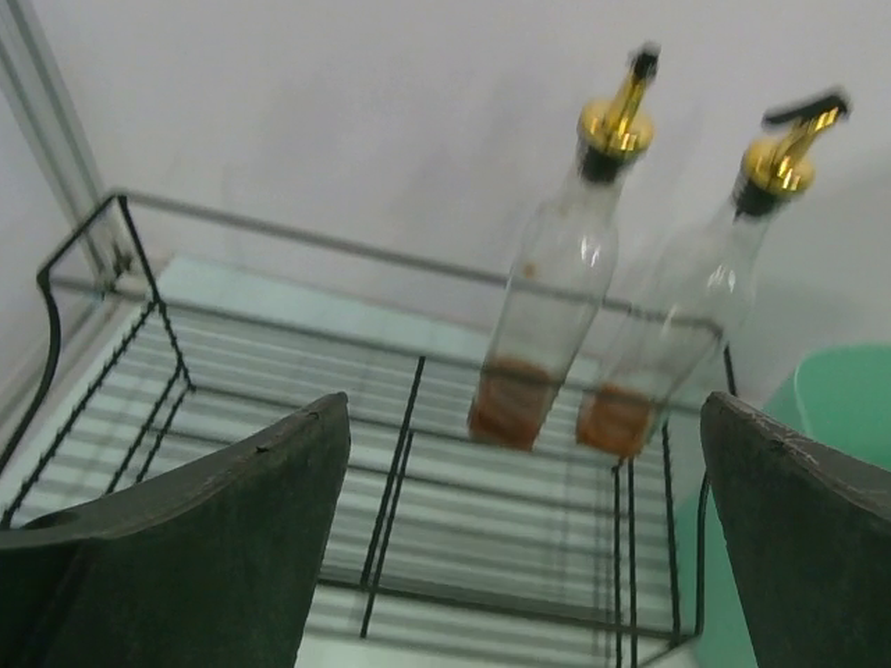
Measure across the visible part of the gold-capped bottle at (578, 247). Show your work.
Actual size ≈ 5.1 cm
Opposite edges: (528, 228), (615, 262)
Size in pixels = √((615 − 528)² + (262 − 228)²) = 93 px
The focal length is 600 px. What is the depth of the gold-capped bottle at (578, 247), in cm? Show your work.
Distance from the camera = focal length × actual size / size in pixels = 600 × 5.1 / 93 = 32.9 cm
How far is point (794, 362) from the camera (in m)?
0.684
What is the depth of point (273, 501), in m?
0.107
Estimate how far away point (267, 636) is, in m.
0.105
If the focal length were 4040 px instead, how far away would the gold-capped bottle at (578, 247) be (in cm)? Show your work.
Distance from the camera = focal length × actual size / size in pixels = 4040 × 5.1 / 93 = 221.5 cm
